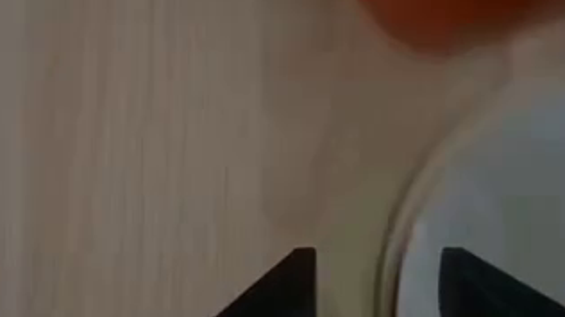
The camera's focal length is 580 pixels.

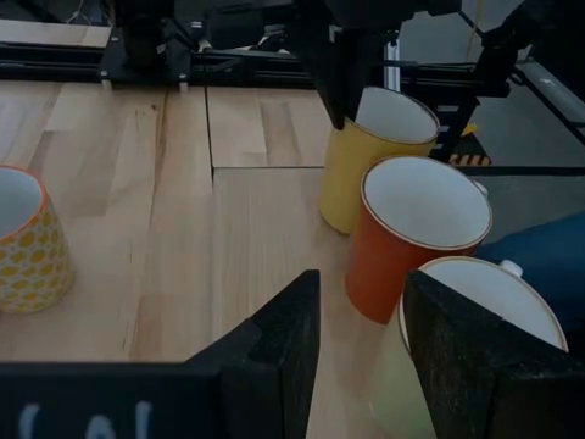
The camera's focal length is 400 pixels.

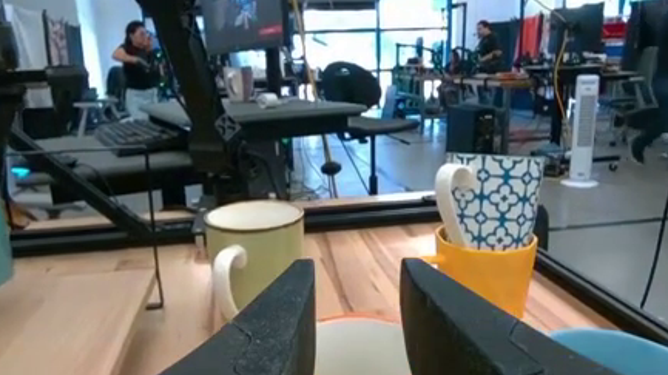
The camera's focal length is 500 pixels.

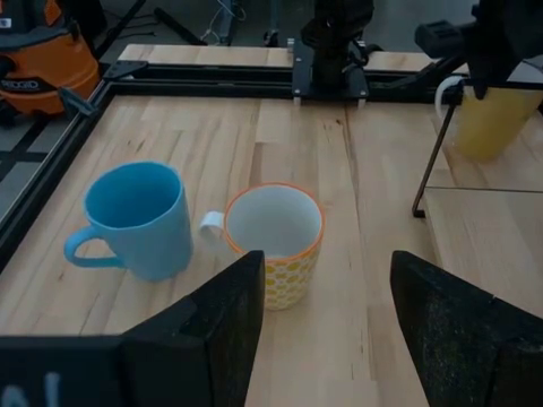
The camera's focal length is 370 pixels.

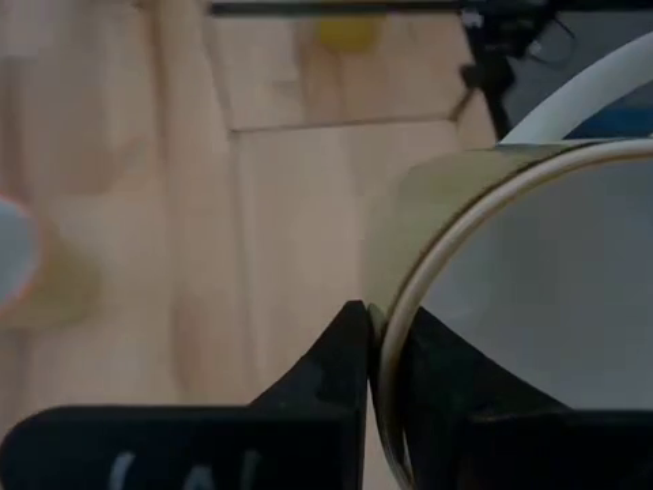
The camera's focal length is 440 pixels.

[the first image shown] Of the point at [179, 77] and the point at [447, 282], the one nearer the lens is the point at [447, 282].
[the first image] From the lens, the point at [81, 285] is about 8.5in away.
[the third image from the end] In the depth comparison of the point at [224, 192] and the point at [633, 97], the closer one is the point at [224, 192].
